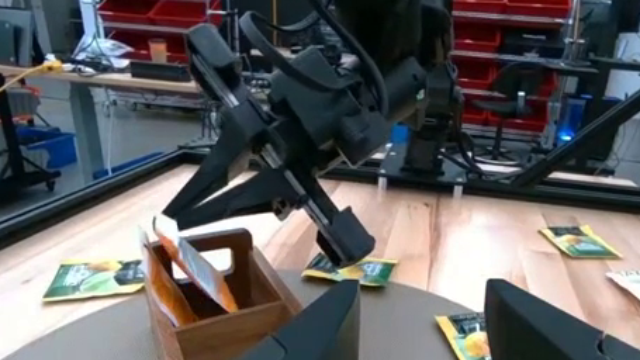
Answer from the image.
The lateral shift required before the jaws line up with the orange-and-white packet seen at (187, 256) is 0.122 metres to the left.
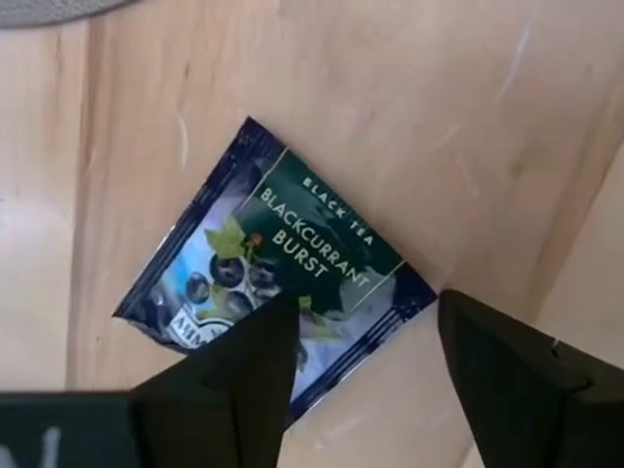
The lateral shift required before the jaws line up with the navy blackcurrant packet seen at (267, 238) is 0.028 metres to the left.
